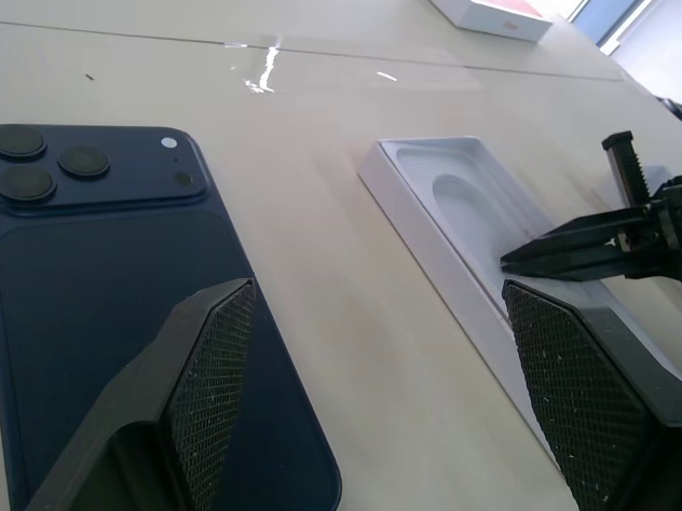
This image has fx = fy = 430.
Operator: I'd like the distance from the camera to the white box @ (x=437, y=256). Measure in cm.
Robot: 20.2 centimetres.
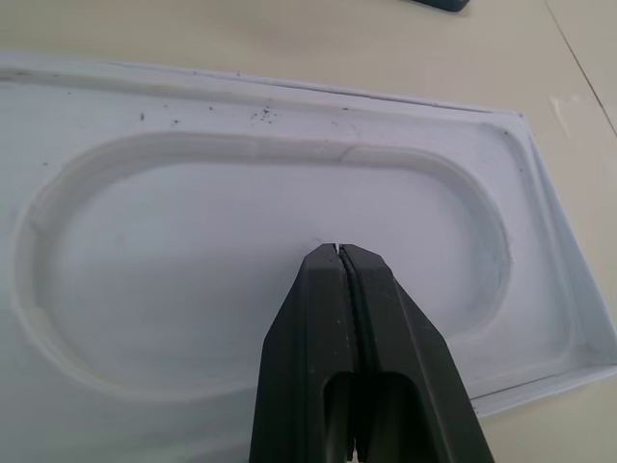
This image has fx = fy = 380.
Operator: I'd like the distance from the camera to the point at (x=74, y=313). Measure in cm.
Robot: 8.0 centimetres.
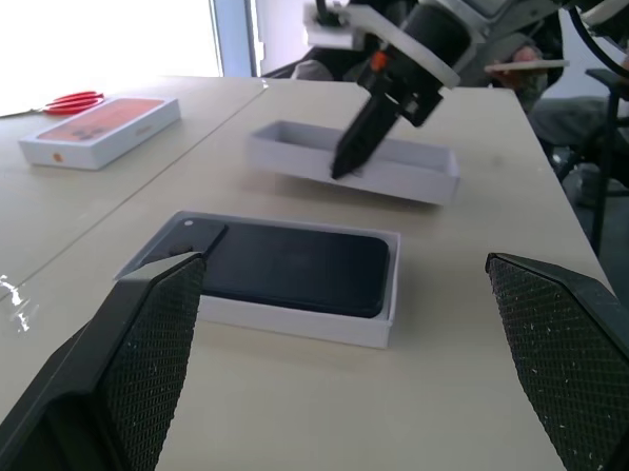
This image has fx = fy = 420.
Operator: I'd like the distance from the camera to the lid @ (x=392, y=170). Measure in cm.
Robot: 32.2 centimetres.
